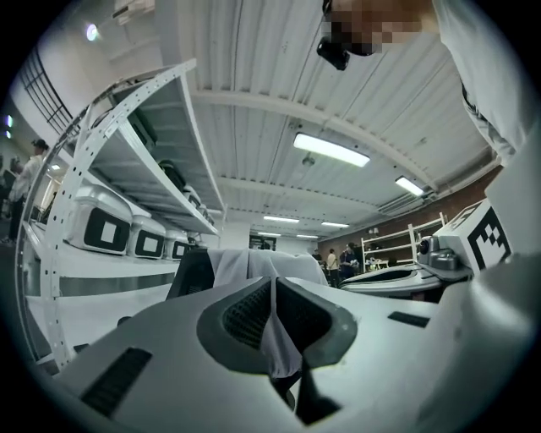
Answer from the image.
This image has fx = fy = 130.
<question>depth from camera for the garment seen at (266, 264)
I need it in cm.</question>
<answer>Roughly 17.1 cm from the viewpoint.</answer>
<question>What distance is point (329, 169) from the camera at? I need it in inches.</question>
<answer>The depth is 94.4 in.</answer>
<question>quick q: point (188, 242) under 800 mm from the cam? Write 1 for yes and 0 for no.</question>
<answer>0</answer>
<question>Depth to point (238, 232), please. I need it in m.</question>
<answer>About 5.132 m.</answer>
